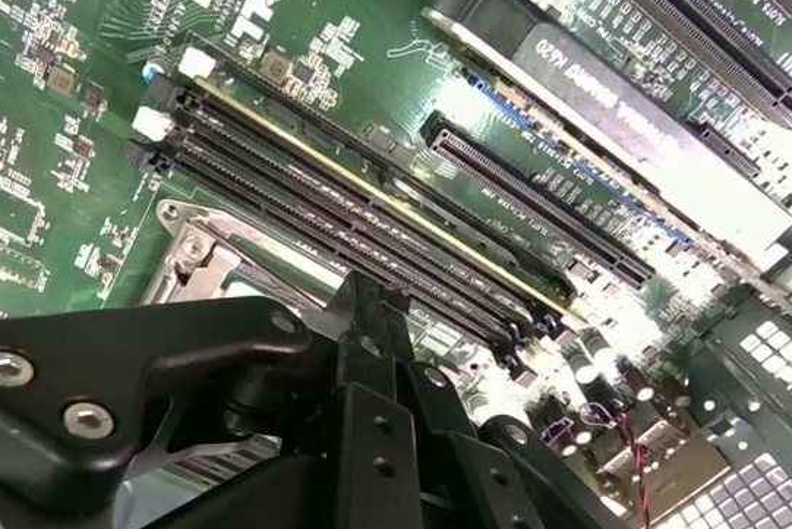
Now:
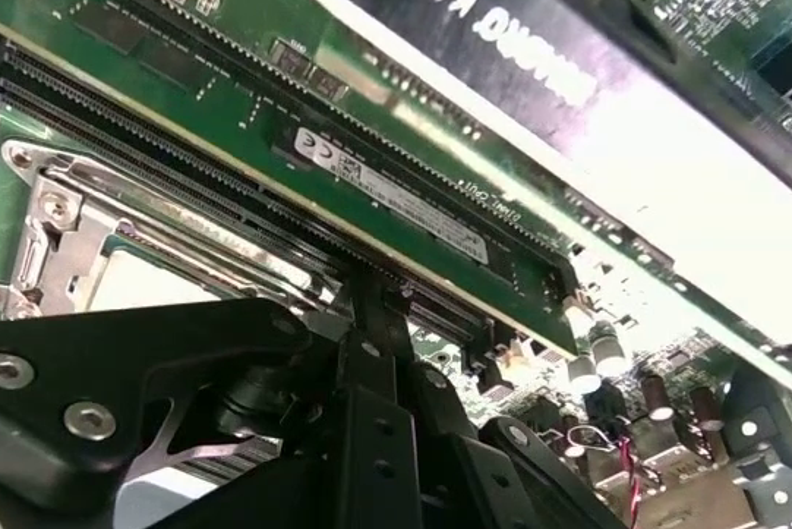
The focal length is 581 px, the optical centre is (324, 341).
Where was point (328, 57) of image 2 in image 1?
[406, 134]
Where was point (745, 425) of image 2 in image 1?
[706, 403]
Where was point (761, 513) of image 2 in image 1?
[732, 460]
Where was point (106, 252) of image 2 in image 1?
[224, 285]
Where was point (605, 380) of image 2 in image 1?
[598, 374]
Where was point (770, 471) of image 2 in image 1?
[731, 425]
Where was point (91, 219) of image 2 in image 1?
[220, 257]
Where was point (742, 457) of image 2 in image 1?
[709, 422]
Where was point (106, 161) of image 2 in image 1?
[236, 213]
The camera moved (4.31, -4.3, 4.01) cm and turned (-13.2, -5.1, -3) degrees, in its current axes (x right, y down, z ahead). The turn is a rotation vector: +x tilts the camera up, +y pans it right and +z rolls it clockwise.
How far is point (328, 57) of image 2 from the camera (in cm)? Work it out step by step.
Same point in image 1: (406, 134)
Lens distortion: small
Without the rotation = (406, 134) rotated by (13.2, 5.1, 3) degrees = (489, -33)
Disparity in x = 489 - 328 = 161 px
Pixels from centre = 489 - 324 = 165 px
Depth = (focal length * move right - pixels from centre * move ahead) / disparity = (581 * 4.31 - 165 * 4.01) / 161 = (2504.11 - 661.65) / 161 = 1842.46 / 161 = 11.4 cm
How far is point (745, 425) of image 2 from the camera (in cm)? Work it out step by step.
Same point in image 1: (706, 403)
Lens distortion: small
Without the rotation = (706, 403) rotated by (13.2, 5.1, 3) degrees = (783, 291)
Disparity in y = 291 - 425 = -134 px
Pixels from centre = 291 - 341 = -50 px
Depth = (focal length * move down - pixels from centre * move ahead) / disparity = (581 * (-4.3) - (-50) * 4.01) / (-134) = (-2498.3 - (-200.5)) / (-134) = -2297.8 / (-134) = 17.1 cm
